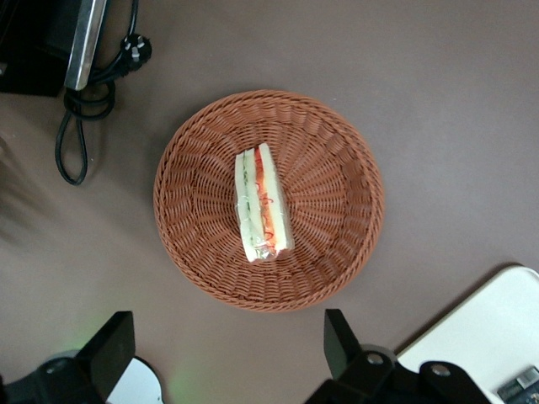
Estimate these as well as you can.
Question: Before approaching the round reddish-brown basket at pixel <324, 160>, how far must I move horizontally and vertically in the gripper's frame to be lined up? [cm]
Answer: right by 8.4 centimetres, then up by 6.7 centimetres

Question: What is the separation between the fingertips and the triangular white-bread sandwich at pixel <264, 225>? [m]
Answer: about 0.202 metres

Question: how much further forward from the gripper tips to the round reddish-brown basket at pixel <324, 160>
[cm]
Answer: about 28.5 centimetres

